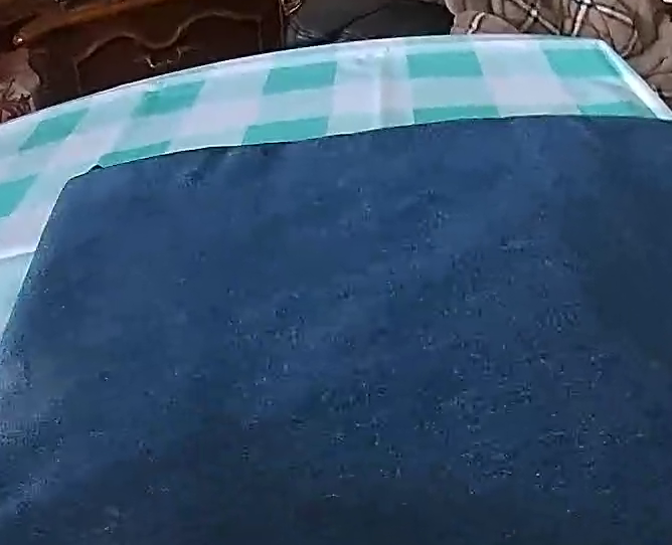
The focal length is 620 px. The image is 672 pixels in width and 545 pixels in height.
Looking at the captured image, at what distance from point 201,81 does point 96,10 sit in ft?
2.338

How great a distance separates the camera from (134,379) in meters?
0.208

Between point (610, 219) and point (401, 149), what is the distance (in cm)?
9.6

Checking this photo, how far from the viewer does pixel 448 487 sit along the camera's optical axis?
0.506 feet

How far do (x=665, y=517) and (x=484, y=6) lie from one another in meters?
0.667

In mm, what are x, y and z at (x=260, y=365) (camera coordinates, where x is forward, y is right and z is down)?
(201, -25, 29)

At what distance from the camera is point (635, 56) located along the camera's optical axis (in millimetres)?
696

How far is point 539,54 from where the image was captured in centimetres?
48.6

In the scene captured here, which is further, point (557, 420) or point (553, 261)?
point (553, 261)

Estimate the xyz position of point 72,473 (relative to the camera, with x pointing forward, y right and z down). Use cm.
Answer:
(18.2, -8.8, 5.8)

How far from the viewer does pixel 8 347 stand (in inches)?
9.40

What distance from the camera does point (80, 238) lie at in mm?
283

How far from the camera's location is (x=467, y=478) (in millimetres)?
155

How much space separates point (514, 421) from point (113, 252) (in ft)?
0.622

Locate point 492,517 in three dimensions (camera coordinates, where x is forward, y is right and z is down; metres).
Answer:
(0.145, 0.039, 0.062)

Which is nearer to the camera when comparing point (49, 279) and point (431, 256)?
point (431, 256)

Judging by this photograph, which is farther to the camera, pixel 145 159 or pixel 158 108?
pixel 158 108

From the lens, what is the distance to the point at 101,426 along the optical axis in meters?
0.195

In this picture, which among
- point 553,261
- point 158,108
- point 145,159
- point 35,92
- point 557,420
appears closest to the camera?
point 557,420

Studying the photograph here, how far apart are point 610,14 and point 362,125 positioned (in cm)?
46.8

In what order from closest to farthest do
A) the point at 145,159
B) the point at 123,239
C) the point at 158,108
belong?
the point at 123,239
the point at 145,159
the point at 158,108

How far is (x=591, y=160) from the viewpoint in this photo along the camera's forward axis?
24.1 cm

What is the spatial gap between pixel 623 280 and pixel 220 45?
3.464ft
